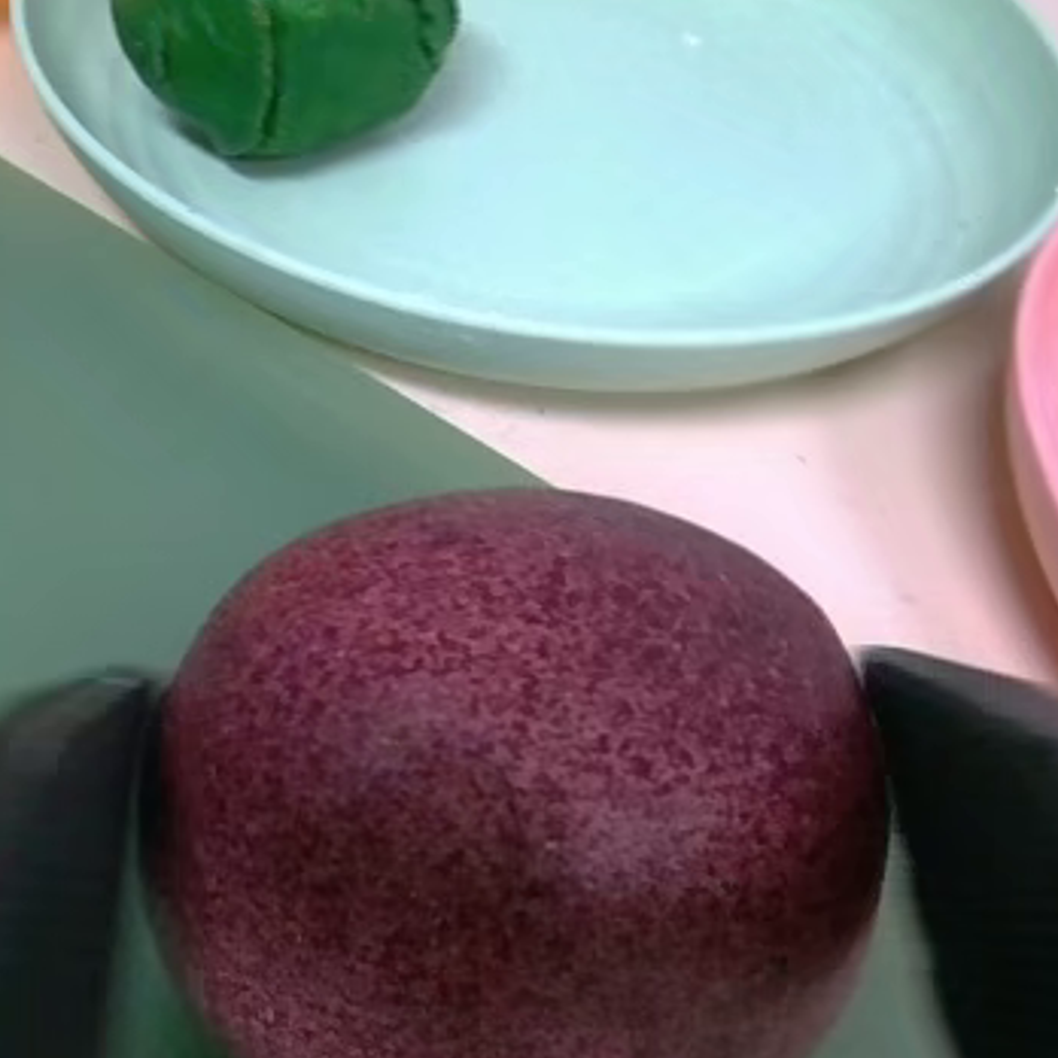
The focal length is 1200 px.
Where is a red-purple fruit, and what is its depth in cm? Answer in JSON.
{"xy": [515, 813], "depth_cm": 7.9}
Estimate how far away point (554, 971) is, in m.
0.08
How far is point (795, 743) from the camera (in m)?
0.09
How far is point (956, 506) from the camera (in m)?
0.19
